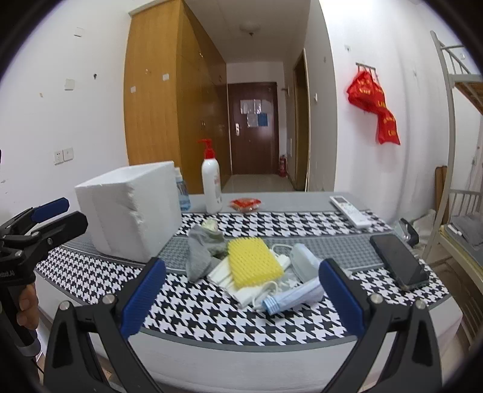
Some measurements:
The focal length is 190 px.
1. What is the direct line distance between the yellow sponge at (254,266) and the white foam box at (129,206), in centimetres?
approximately 22.0 centimetres
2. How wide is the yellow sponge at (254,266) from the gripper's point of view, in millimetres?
approximately 70 millimetres
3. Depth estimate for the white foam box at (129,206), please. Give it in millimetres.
approximately 265 millimetres
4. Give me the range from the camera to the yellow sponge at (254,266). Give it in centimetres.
approximately 25.9 centimetres
